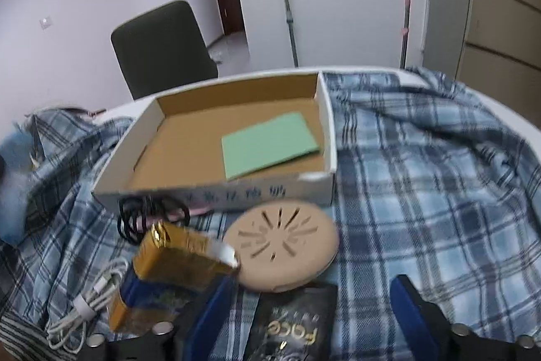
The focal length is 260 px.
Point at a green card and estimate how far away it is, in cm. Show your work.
Pixel: (280, 139)
Opposite edges: (223, 157), (308, 129)
Span in pixels = sqrt((308 - 223)^2 + (157 - 129)^2) = 89 px
True span ≈ 9.6 cm
Distance from the camera = focal length * true span / span in pixels = 260 * 9.6 / 89 = 28.0 cm
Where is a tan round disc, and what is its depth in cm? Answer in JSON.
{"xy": [285, 242], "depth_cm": 16.6}
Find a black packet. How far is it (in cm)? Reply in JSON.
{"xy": [292, 326], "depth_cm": 13.7}
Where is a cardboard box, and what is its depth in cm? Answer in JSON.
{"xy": [170, 152], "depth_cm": 27.3}
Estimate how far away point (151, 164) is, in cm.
26.3
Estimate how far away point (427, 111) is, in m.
0.26
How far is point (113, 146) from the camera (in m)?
0.26
